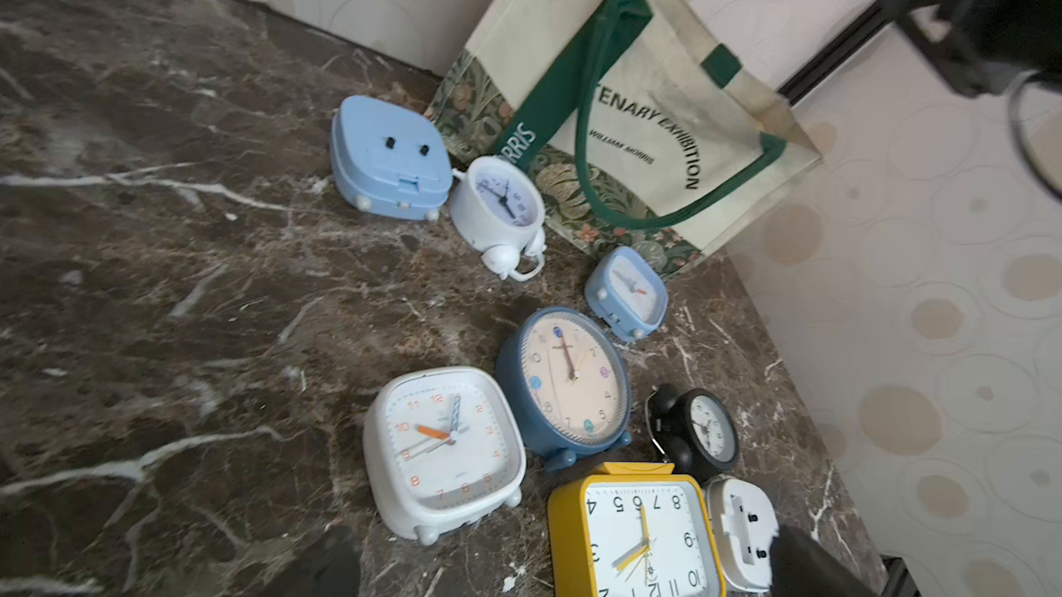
For a two-finger grasp, how wide is the white round twin-bell alarm clock at (497, 209)?
A) 0.078 m B) 0.120 m
=> B
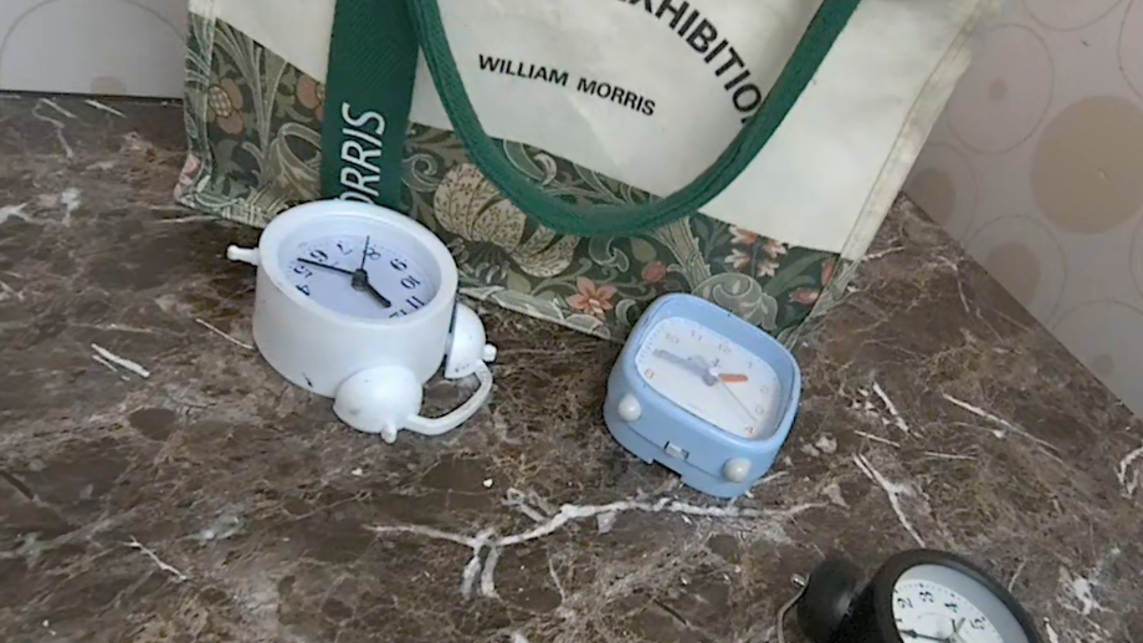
For a two-finger grasp, how wide is the light blue alarm clock at (706, 378)?
A) 0.088 m B) 0.194 m
=> A
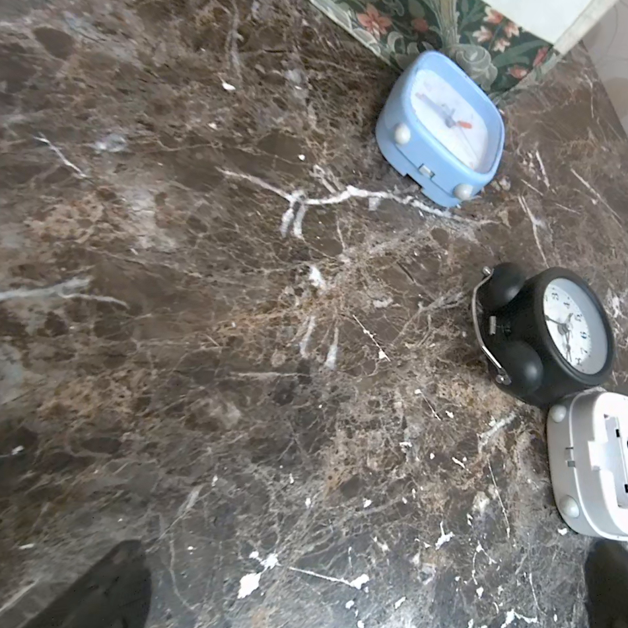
For a two-finger grasp, how wide is the blue alarm clock at (442, 131)?
A) 0.286 m B) 0.161 m C) 0.091 m
=> C
